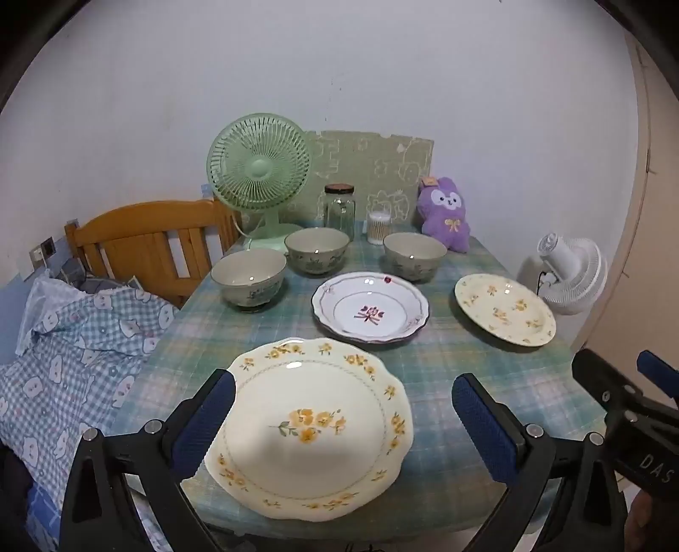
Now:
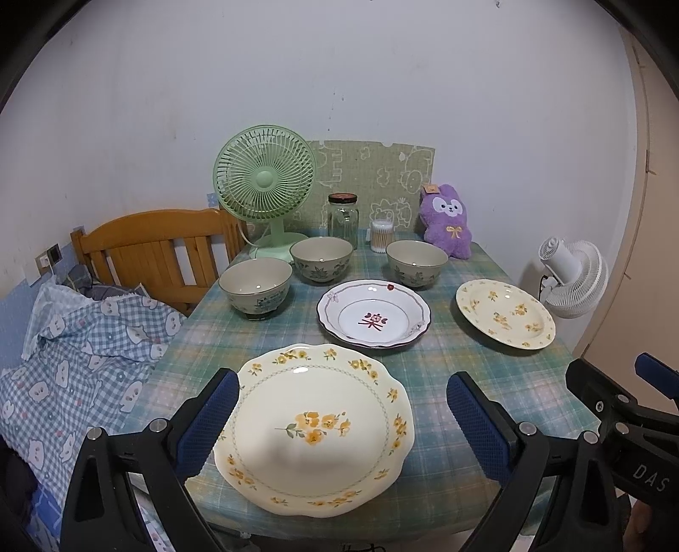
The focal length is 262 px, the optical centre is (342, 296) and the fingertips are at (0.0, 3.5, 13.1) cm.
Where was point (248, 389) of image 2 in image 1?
[239, 384]
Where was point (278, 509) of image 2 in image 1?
[270, 512]
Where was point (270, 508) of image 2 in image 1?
[262, 511]
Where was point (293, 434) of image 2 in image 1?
[286, 432]
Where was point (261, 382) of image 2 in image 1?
[253, 378]
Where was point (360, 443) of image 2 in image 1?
[356, 442]
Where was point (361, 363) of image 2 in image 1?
[357, 358]
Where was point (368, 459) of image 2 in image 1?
[365, 459]
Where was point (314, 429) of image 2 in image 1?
[308, 427]
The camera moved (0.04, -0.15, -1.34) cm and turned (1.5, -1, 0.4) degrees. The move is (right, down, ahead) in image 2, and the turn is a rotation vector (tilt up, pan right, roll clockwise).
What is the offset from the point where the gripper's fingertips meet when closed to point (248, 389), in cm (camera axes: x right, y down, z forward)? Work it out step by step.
Same point in image 1: (239, 384)
Lens distortion: small
With the camera's turn undone = (239, 384) rotated by (-1.5, 1, -0.4) degrees = (244, 392)
Shift in x = 244 - 248 = -4 px, too small to triangulate
Estimated depth ≈ 28.5 cm
Right of the camera ≈ -11.3 cm
Down from the camera ≈ 11.1 cm
From the fingertips = (right, down, depth) - fingertips = (-11.3, 11.1, 28.5) - (0.0, 3.5, 13.1) = (-11.3, 7.6, 15.4) cm
Between the fingers? no
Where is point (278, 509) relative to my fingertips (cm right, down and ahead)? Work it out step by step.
Same point in image 1: (270, 512)
Lens distortion: too large to triangulate
Estimated depth ≈ 16.3 cm
Right of the camera ≈ -5.5 cm
Down from the camera ≈ 18.2 cm
From the fingertips = (right, down, depth) - fingertips = (-5.5, 18.2, 16.3) - (0.0, 3.5, 13.1) = (-5.5, 14.7, 3.2) cm
Between the fingers? no
